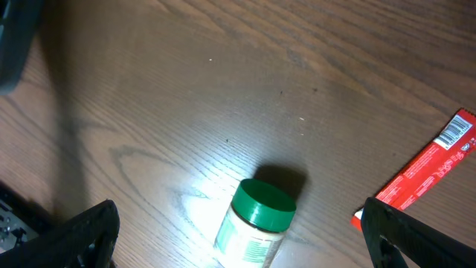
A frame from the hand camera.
Putting the green-lidded jar and the red packet at 454,144 in a lunchbox without changing their sideways order in the image, on which side does the green-lidded jar end up: left or right? -> Left
Moving the center of a region of interest from the green-lidded jar over to the barcode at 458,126, is the horizontal move to the left or right? -> Right
Which word, left or right, makes 'the barcode is not to the ___ of the gripper' false from the camera's view? -> Right
After mirroring the image top-to-bottom, on which side of the gripper, left or right, would the red packet at 454,144 sit? -> Right
